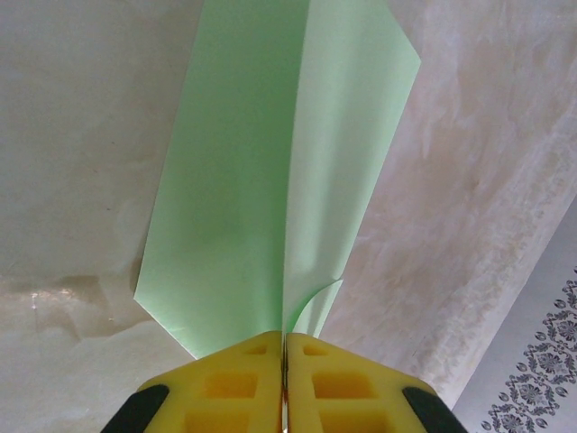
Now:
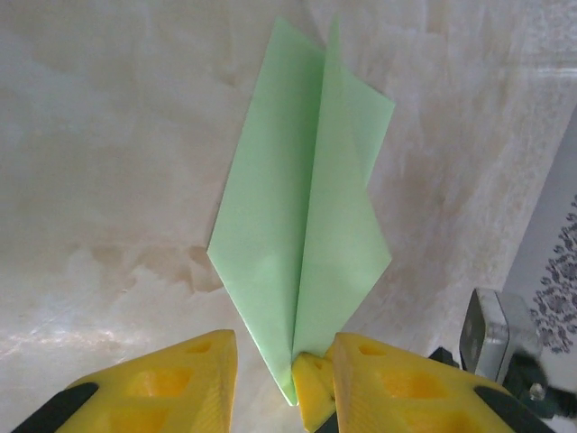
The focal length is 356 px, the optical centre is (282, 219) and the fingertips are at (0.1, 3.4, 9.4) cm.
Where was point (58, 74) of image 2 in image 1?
out of view
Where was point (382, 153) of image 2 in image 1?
[401, 125]
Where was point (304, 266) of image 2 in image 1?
[284, 287]
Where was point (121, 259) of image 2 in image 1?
out of view
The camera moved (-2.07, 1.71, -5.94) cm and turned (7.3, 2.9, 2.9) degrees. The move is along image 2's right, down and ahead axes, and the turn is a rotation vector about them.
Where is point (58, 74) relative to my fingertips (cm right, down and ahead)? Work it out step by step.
In image 1: out of view, so can't triangulate
Depth ≈ 9.7 cm
Right of the camera = (x − centre x) × depth ÷ focal length = (58 − 282) × 9.7 ÷ 356 = -6.1 cm
Down from the camera = (y − centre y) × depth ÷ focal length = (74 − 219) × 9.7 ÷ 356 = -4.0 cm
Offset = (right, down, depth) − fingertips = (-6.1, -4.0, 9.7) − (0.1, 3.4, 9.4) = (-6.2, -7.4, 0.3) cm
Is that point where the fingertips would close? no
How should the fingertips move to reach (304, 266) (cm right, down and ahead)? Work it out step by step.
In image 1: (284, 287)
Lens distortion: small
Corrected for the turn = (284, 287) rotated by (-7.3, -2.9, -2.9) degrees = (270, 336)
Disparity in y = 336 − 266 = 70 px
Pixels from centre = 336 − 219 = 117 px
Depth = (focal length × move down − pixels from centre × move ahead) ÷ disparity = (356 × 1.71 − 117 × (-5.94)) ÷ 70 = (608.76 − (-694.98)) ÷ 70 = 1303.74 ÷ 70 = 18.6 cm
Right of the camera = (x − centre x) × depth ÷ focal length = (304 − 282) × 18.6 ÷ 356 = 1.1 cm
Down from the camera = (y − centre y) × depth ÷ focal length = (266 − 219) × 18.6 ÷ 356 = 2.5 cm
Offset = (right, down, depth) − fingertips = (1.1, 2.5, 18.6) − (0.1, 3.4, 9.4) = (1.0, -0.9, 9.2) cm
Is that point where the fingertips would close? no
